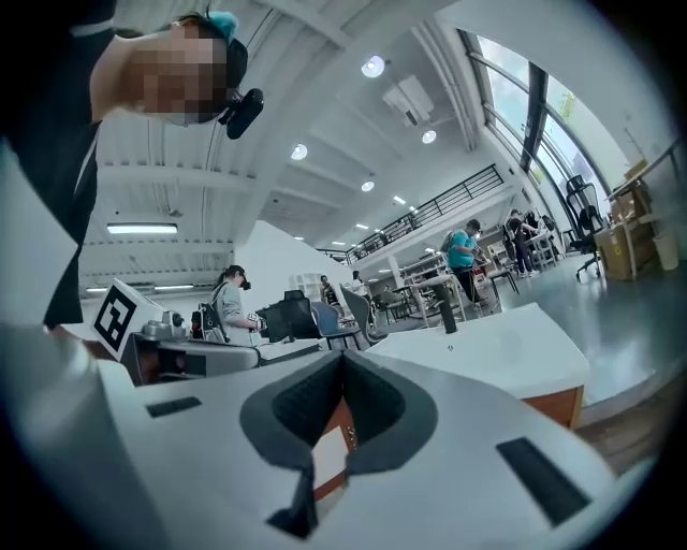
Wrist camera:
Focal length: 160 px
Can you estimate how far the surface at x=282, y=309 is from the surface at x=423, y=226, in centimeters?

It comes to 526.3 cm.

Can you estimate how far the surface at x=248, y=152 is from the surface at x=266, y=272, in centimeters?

It comes to 244.1 cm.

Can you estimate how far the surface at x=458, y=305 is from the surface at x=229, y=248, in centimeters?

It comes to 398.2 cm.

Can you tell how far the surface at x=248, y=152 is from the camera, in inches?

The surface at x=248, y=152 sits about 57.1 in away.

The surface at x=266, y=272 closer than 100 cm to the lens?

nope

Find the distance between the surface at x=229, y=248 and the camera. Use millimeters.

I'd say 3073 mm.

